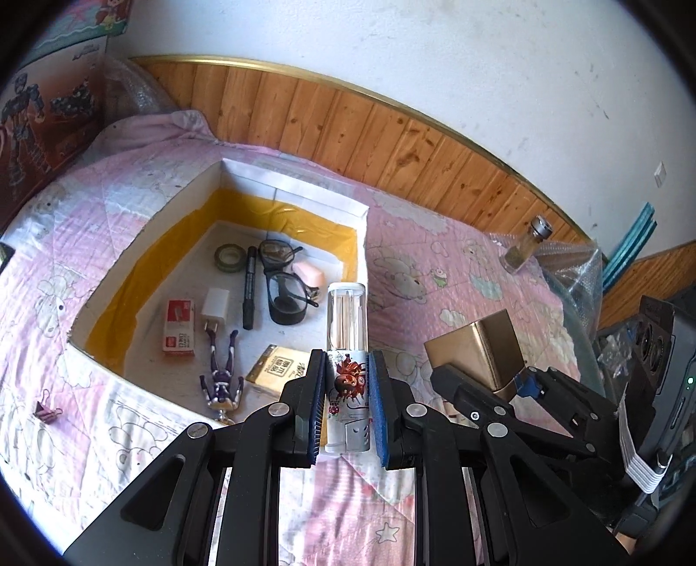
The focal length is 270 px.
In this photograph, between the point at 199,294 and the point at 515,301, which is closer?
the point at 199,294

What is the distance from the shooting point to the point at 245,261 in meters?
0.366

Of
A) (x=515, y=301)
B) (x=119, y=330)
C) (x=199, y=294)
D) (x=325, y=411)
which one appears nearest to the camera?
(x=325, y=411)

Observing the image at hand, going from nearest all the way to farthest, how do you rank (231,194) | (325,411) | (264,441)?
(264,441) → (325,411) → (231,194)

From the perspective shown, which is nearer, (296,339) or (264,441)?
(264,441)

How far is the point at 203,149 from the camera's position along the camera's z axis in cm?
53.2

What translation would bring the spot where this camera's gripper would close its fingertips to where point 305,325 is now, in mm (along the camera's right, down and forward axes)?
(-51, 13, 216)

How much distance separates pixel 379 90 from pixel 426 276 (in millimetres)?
436

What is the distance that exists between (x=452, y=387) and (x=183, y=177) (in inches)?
22.60

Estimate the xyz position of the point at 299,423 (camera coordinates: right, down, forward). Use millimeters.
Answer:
(-14, 41, 74)

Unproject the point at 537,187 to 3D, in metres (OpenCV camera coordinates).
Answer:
(0.576, -0.304, 0.610)

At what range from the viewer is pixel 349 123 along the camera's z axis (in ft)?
1.806

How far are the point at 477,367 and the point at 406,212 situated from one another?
1.864 feet

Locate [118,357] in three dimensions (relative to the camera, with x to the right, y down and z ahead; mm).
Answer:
(-232, 70, 196)

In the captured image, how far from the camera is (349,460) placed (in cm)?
25.5

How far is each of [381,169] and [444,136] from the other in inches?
7.36

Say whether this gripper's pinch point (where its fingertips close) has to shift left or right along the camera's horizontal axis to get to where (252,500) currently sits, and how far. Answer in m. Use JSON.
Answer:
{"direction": "left", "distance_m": 0.020}

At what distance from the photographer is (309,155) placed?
0.620 m

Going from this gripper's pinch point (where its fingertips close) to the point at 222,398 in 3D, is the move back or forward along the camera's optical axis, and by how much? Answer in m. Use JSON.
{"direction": "forward", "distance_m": 0.107}

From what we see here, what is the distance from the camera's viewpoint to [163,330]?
0.254 meters

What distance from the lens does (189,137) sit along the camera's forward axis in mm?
526

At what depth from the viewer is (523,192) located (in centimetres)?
62.5

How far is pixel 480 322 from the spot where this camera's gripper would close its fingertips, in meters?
0.076

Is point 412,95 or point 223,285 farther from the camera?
point 412,95

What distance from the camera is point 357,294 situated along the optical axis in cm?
13.1

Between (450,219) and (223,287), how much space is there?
2.051 ft

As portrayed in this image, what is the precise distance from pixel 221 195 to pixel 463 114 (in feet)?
1.865
